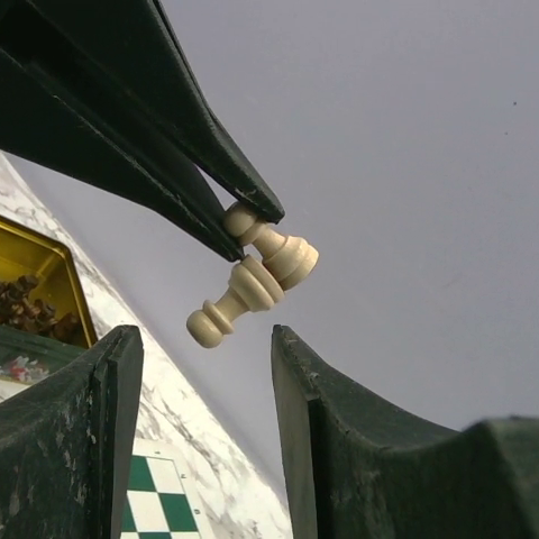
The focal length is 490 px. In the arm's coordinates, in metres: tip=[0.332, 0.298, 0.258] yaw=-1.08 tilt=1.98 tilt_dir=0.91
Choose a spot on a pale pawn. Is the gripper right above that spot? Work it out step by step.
Pale pawn: pixel (253, 292)
Where the gripper would land: (204, 334)
Offset right in the picture ≈ -0.003 m
Offset up in the picture ≈ -0.013 m, ignoring height (the point only appears above the landing spot because of the viewpoint)
Picture right, in the arm's axes = (cos(yaw), sin(yaw)) = (cos(-1.08), sin(-1.08)) = (0.471, -0.882)
Picture up, in the arm's axes = (-sin(yaw), cos(yaw)) = (0.882, 0.471)
Move = offset right × picture right + offset up × picture up = -0.003 × (0.471, -0.882) + (-0.013) × (0.882, 0.471) = (-0.013, -0.003) m
New position = tip + move = (0.332, 0.298) + (-0.013, -0.003) = (0.319, 0.295) m
Length of the move = √((-0.013)² + (-0.003)²) = 0.013 m
Lined up (within 0.02 m)? 0.013 < 0.02, so yes
